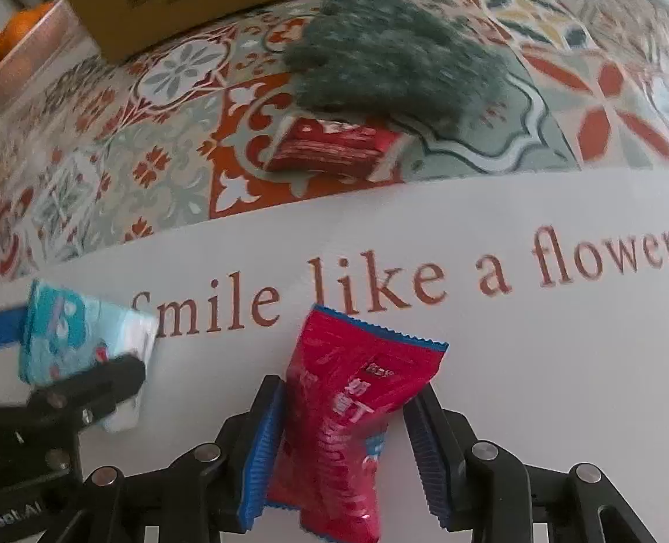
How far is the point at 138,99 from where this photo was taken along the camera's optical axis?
0.224 m

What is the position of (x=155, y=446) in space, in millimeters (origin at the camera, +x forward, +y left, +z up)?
(132, 81, -77)

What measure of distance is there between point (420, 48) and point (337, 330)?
5.60 inches

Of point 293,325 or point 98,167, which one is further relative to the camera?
point 98,167

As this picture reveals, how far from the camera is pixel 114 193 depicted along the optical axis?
19.0cm

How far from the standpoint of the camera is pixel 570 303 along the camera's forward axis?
0.399 ft

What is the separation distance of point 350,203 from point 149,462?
149 millimetres

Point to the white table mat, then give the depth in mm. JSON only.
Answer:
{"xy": [540, 355], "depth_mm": 118}

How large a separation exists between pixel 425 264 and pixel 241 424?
9.1 cm

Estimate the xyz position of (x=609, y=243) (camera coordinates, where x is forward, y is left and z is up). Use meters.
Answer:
(0.126, -0.123, 0.014)

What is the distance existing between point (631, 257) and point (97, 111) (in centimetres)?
37.8

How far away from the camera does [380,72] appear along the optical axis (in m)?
0.152

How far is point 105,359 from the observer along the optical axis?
116 mm

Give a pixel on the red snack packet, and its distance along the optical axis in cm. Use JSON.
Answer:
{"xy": [349, 431], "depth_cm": 9.3}

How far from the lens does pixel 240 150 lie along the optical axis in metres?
0.178

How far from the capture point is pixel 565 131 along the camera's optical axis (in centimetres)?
14.9

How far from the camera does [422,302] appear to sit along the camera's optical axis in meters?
0.134

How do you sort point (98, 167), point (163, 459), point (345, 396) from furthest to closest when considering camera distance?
point (98, 167)
point (163, 459)
point (345, 396)
